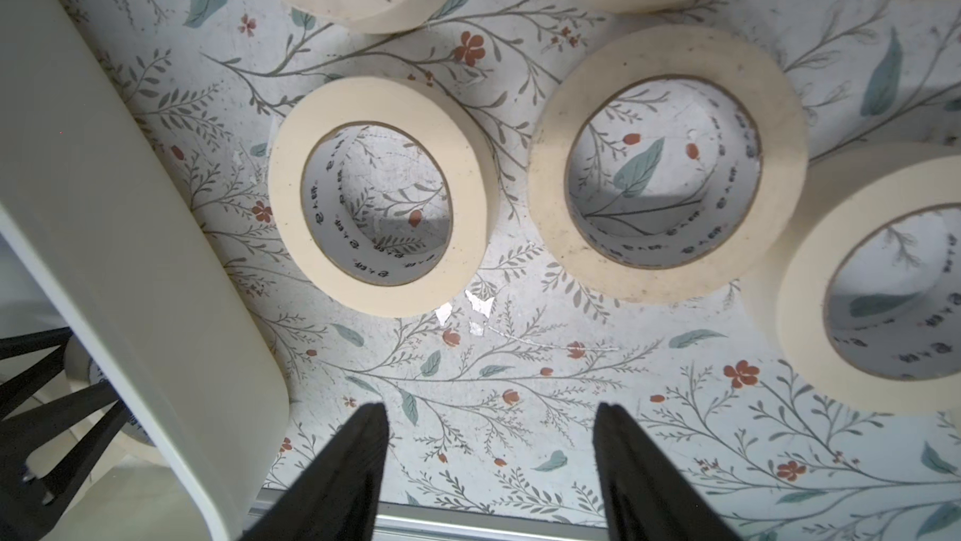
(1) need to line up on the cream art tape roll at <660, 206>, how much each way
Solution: 8.9 cm right and 0.7 cm up in the gripper's own frame.
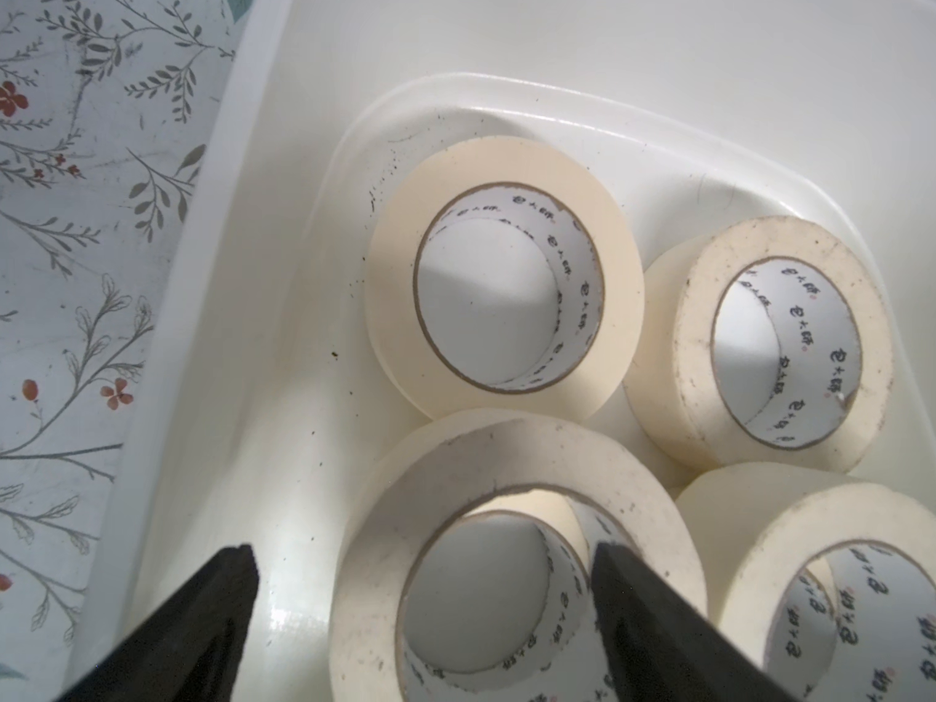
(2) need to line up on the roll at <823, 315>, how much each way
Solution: 20.0 cm right and 0.3 cm up in the gripper's own frame.
